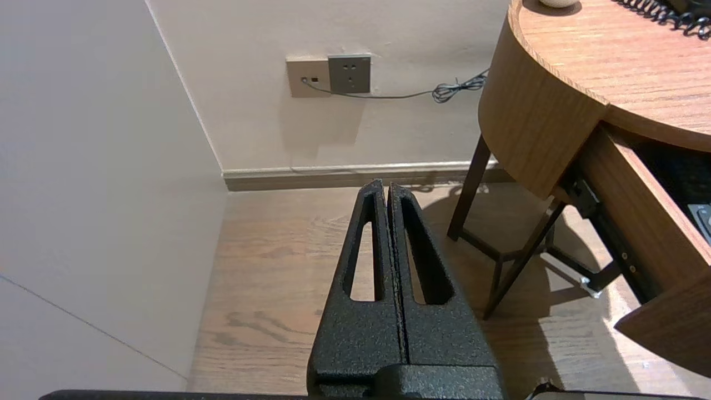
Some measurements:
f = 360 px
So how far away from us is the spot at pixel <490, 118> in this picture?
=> 508 millimetres
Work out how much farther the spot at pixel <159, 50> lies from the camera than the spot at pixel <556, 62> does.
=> 263 millimetres
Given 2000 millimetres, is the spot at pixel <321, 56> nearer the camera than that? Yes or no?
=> yes
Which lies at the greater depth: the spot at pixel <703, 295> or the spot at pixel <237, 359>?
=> the spot at pixel <237, 359>
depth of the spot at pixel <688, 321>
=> 312 millimetres
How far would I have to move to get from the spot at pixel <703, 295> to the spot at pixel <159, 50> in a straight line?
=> 838 millimetres
